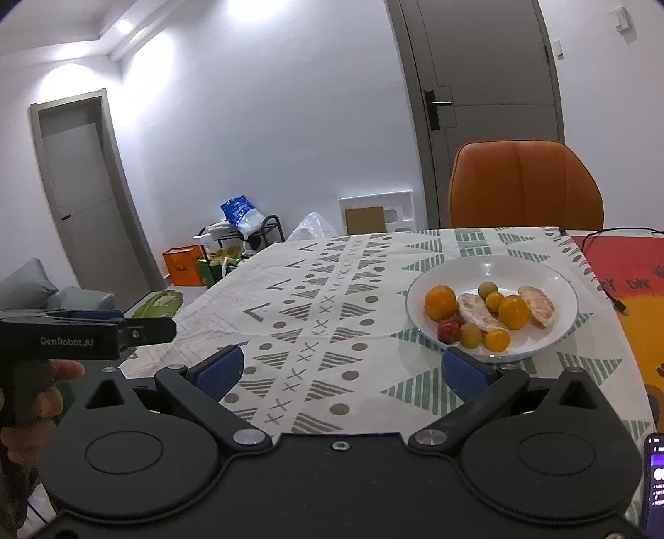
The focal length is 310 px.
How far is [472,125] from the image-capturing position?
1.470 meters

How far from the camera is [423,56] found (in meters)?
1.360

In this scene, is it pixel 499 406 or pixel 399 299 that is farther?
pixel 399 299

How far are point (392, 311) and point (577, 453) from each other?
36.0cm

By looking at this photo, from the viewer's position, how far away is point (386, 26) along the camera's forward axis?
1325 mm

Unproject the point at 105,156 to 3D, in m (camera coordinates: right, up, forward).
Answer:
(-2.127, 1.055, 2.044)

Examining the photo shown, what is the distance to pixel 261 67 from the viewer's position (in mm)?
1639

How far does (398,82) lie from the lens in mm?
1482

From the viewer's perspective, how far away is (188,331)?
0.455 metres

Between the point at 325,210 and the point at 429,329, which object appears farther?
the point at 325,210

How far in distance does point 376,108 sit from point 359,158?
325 millimetres

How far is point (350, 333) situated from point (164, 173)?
2.598 metres

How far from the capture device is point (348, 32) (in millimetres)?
1400

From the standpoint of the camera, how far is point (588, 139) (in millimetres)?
1023

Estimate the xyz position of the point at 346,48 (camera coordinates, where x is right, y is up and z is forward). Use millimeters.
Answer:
(33, 1308, 1455)

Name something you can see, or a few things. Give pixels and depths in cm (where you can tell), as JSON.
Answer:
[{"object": "red fruit", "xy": [449, 331], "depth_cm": 29.8}, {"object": "red-orange mat", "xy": [622, 265]}, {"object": "white plate", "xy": [556, 282], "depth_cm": 31.7}]

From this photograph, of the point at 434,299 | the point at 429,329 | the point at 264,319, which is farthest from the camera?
the point at 264,319

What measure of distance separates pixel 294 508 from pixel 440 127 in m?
1.816
